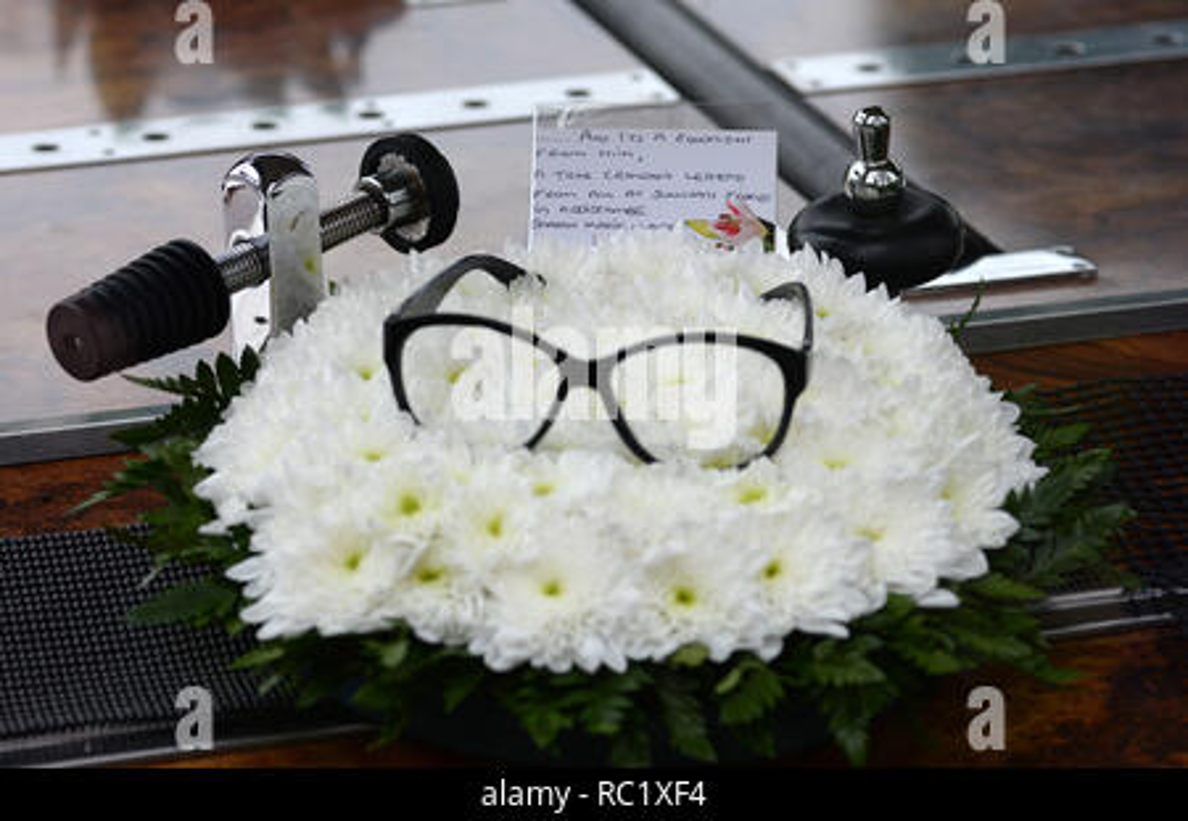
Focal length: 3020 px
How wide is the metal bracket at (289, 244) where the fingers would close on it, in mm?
35 mm

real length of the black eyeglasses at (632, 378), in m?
0.136 m

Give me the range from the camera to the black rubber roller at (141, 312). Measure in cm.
107.7 cm

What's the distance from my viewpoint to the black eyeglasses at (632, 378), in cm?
99.1 cm

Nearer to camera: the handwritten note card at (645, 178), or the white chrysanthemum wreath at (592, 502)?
The white chrysanthemum wreath

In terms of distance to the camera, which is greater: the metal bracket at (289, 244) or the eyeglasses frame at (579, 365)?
The metal bracket

